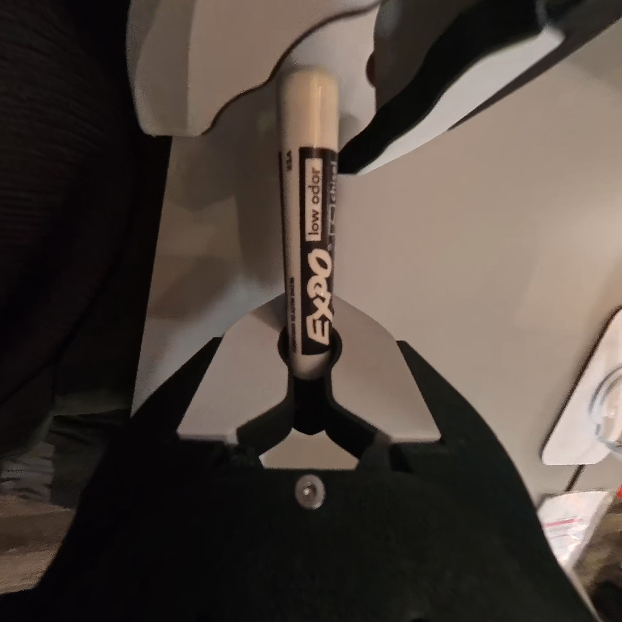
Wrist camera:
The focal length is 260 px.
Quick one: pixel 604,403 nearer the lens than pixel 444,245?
no

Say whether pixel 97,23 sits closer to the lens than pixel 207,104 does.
no

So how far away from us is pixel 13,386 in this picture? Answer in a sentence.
The camera is 17 cm from pixel 13,386.

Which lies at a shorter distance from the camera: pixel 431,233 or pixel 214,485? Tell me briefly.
pixel 214,485

